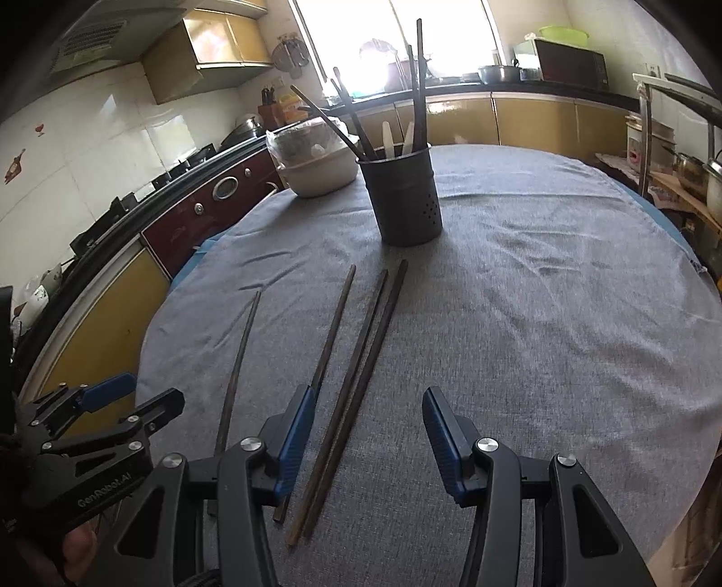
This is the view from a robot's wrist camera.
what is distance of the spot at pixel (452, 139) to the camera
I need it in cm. 97.1 cm
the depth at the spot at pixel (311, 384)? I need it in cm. 20.4 cm
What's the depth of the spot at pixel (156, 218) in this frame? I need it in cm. 42.8 cm
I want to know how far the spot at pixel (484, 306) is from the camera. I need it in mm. 209 mm
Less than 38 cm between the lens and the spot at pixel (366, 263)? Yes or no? Yes
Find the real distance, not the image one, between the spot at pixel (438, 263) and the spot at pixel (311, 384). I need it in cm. 16.4 cm
